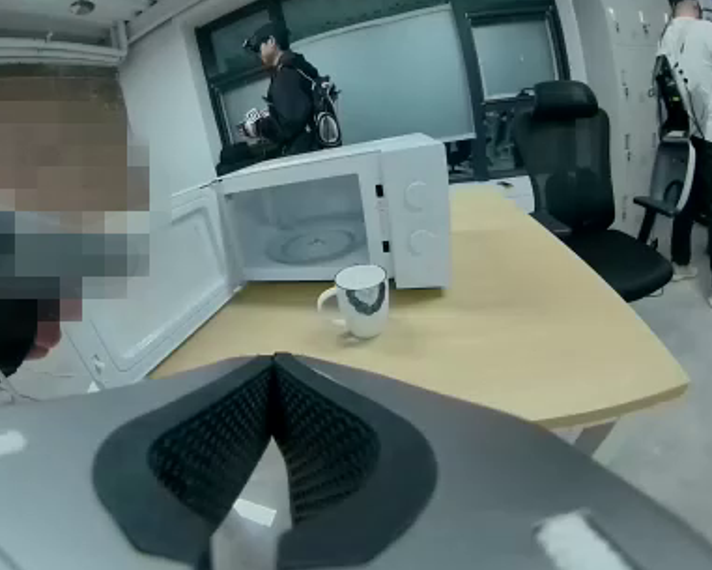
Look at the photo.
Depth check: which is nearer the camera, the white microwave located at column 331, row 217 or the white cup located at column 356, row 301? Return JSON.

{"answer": "white cup"}

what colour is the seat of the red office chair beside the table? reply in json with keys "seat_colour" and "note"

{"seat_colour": "black", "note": "the office chair is black, not red"}

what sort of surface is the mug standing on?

it's standing on a light yellowish, wood-coloured table top.

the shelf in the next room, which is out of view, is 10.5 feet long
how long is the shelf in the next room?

10.5 feet

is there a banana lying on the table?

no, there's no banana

